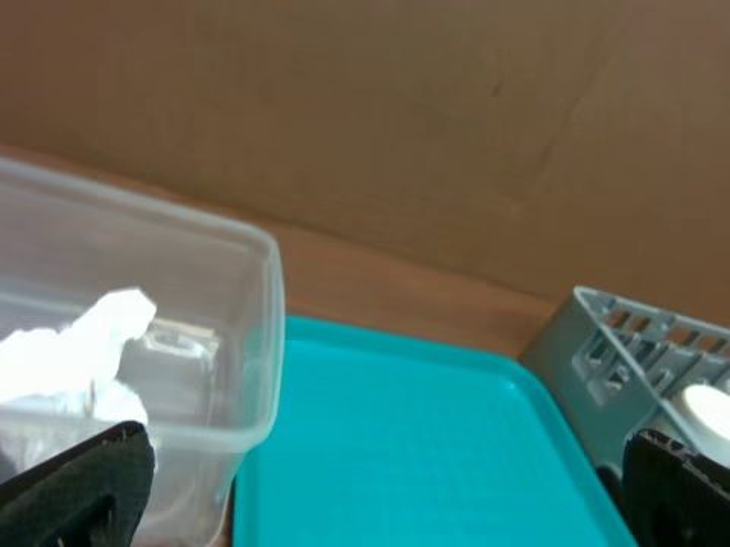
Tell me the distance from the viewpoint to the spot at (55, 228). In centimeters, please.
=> 33.5
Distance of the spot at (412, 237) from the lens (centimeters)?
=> 64.5
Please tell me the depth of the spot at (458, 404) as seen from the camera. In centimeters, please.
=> 44.5
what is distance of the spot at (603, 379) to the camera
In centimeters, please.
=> 44.3
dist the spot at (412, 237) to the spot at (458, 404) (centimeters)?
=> 26.1
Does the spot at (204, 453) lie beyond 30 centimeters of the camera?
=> Nope
